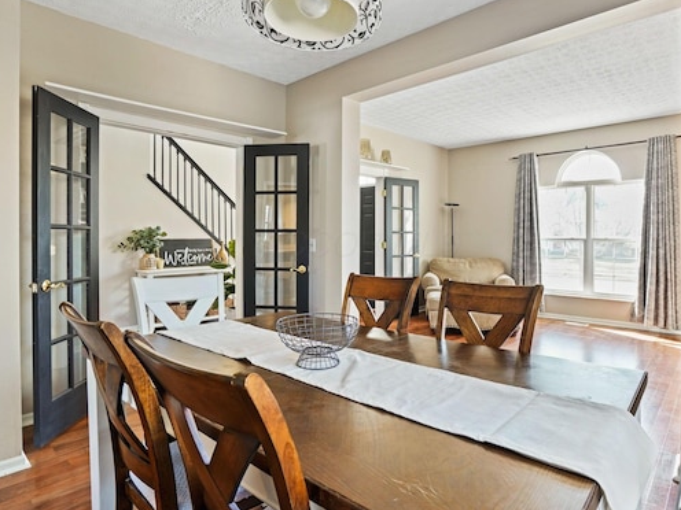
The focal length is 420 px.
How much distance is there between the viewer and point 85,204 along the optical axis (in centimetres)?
303

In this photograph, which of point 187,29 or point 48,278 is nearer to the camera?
point 48,278

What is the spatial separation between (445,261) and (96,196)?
179 inches

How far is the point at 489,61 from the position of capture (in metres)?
2.70

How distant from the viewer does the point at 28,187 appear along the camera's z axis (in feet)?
9.14

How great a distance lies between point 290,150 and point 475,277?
343cm

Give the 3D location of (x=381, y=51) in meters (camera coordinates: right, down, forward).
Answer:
(0.32, -1.58, 3.24)

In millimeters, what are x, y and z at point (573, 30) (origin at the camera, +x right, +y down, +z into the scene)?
(1318, -1270, 2273)

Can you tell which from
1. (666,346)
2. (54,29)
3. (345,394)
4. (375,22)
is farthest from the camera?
(666,346)

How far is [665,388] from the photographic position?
319 cm

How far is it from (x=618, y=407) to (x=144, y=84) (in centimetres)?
355

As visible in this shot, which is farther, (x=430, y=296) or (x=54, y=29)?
(x=430, y=296)

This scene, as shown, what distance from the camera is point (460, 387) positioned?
1.19 meters

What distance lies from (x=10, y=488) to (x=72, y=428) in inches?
26.6

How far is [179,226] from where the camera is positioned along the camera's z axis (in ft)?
20.8

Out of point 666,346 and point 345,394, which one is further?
point 666,346

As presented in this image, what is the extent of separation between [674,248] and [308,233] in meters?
4.38

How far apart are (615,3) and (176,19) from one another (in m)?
2.69

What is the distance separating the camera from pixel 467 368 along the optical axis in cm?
137

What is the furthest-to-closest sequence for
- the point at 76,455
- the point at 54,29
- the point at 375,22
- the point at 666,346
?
1. the point at 666,346
2. the point at 54,29
3. the point at 76,455
4. the point at 375,22

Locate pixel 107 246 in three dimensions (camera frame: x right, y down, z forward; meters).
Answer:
(-2.90, -0.12, 5.57)

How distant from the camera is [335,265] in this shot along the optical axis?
377 centimetres

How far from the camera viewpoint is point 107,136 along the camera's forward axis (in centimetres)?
562
